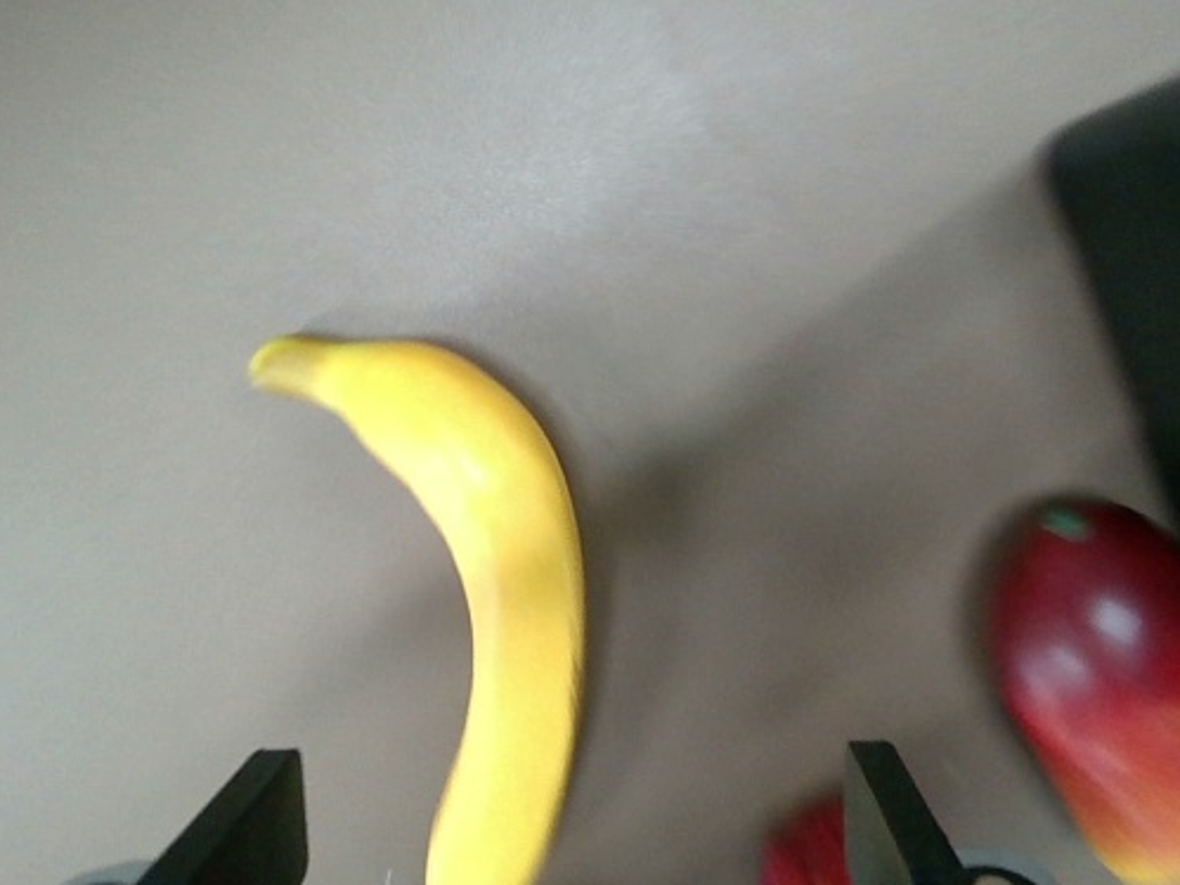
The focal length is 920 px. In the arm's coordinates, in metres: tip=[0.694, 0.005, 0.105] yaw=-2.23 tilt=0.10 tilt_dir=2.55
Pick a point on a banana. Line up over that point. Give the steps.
Banana: pixel (476, 597)
Going straight down, the gripper lands at: (602, 546)
Error right in the image: about -0.035 m
Error up in the image: about -0.006 m
Image right, in the arm's axes = (cos(yaw), sin(yaw)) = (cos(-2.23), sin(-2.23)) = (-0.612, -0.790)
Image up, in the arm's axes = (-sin(yaw), cos(yaw)) = (0.790, -0.612)
Move = error right * image right + error up * image up = -0.035 * (-0.612, -0.790) + (-0.006) * (0.790, -0.612) = (0.017, 0.031) m
New position = tip + move = (0.694, 0.005) + (0.017, 0.031) = (0.711, 0.036) m
Length of the move = sqrt(0.017^2 + 0.031^2) = 0.035 m
Lined up before the move (within 0.02 m)? 0.035 >= 0.02, so no
